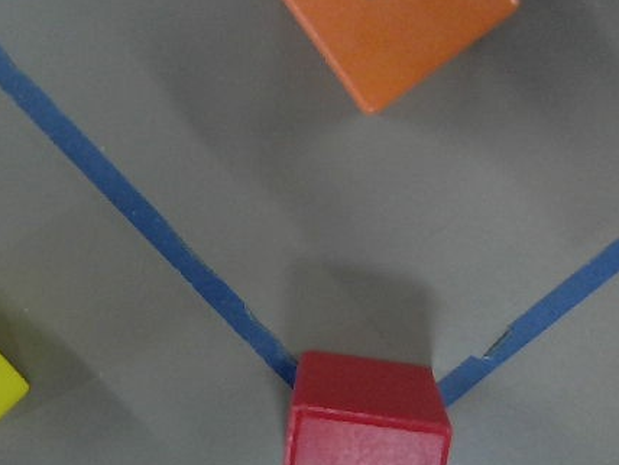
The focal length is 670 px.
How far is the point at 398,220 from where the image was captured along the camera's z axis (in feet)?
0.775

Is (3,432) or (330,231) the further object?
(3,432)

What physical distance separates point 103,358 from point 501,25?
0.184 meters

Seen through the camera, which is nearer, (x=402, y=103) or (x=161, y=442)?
(x=402, y=103)

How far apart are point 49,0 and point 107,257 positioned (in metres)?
0.088

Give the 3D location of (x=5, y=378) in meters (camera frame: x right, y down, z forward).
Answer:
(-0.111, 0.053, 0.245)

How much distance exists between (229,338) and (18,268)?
0.081 metres

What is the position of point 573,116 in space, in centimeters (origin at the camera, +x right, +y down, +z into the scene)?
(8.9, -3.9, 22.6)

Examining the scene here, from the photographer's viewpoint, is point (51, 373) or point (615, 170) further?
point (51, 373)

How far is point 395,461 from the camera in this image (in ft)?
0.659

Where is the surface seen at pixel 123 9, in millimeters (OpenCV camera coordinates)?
(-62, -74, 228)

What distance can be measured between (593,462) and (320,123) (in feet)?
0.534

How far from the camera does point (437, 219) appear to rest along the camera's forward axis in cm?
23.5

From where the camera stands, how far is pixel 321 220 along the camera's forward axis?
0.238m

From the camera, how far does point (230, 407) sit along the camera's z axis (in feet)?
0.831

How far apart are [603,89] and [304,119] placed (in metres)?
0.100

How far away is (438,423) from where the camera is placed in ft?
0.658

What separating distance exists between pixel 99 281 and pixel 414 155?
122 millimetres

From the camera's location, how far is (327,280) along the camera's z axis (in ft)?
0.793

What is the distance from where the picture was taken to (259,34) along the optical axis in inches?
8.94

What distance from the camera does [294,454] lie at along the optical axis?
0.663 feet
